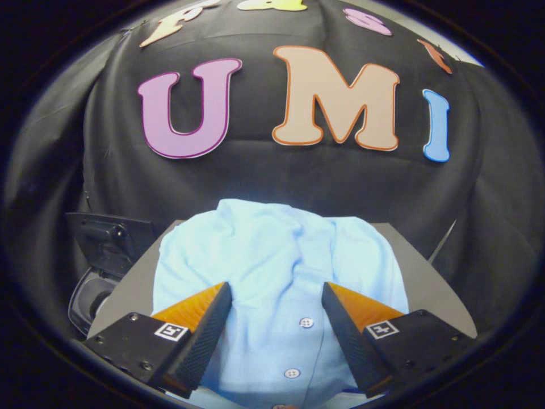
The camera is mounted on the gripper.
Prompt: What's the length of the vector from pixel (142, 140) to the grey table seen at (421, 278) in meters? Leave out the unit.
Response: 0.679

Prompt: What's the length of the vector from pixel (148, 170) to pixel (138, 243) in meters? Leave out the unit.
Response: 0.276

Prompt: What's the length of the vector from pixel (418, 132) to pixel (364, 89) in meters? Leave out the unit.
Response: 0.209

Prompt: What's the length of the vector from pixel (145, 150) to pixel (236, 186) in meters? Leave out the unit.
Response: 0.307

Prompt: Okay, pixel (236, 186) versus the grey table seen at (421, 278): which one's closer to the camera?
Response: grey table seen at (421, 278)

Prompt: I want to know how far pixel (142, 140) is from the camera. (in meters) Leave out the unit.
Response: 0.406

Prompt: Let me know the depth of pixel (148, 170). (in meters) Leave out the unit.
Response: 0.448

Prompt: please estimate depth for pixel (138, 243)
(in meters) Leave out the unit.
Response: 0.289

